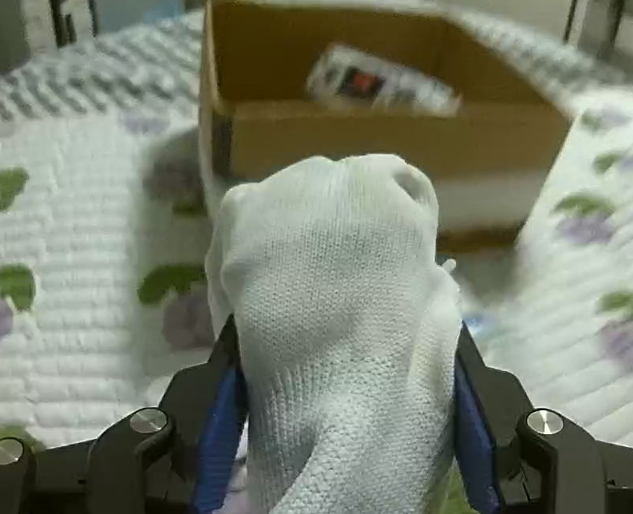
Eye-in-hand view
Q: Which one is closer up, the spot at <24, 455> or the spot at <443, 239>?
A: spot at <24, 455>
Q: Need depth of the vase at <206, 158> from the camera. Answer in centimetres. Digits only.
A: not in frame
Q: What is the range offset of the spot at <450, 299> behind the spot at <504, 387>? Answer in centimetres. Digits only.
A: 2.3
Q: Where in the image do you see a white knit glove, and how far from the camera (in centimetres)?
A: <340, 354>, 9.5 cm
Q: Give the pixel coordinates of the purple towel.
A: not in view
